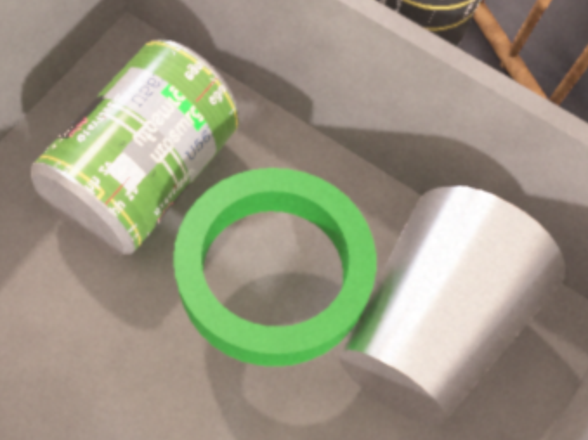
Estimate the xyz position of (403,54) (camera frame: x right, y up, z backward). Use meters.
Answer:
(0.055, 0.084, -0.405)

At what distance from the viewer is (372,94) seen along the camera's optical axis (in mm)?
445

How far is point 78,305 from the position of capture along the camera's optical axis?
437mm

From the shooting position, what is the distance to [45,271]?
1.458 feet

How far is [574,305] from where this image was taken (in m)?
0.47

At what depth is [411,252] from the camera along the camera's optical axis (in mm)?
398

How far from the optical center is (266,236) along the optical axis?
46.9 cm

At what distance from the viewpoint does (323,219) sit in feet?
1.34

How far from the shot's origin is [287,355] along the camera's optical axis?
1.210 ft

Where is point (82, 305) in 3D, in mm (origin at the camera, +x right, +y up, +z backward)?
(-126, -51, -437)
